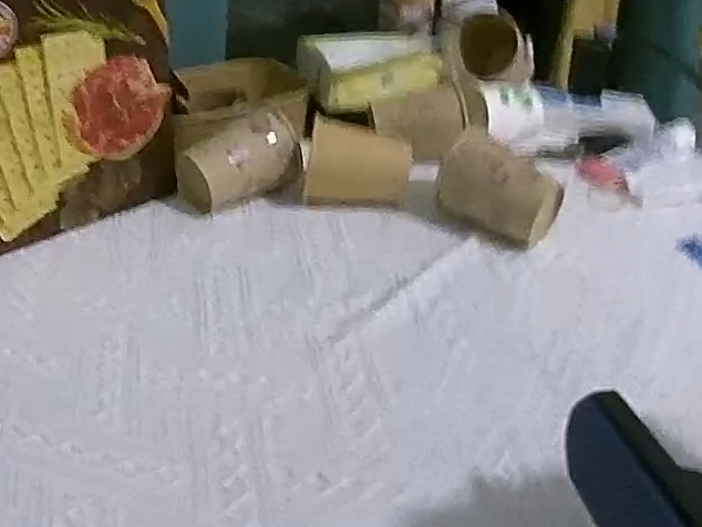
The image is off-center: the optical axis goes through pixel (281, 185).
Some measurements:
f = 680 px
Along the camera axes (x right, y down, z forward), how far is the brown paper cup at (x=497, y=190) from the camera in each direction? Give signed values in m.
(0.163, -0.007, 0.486)

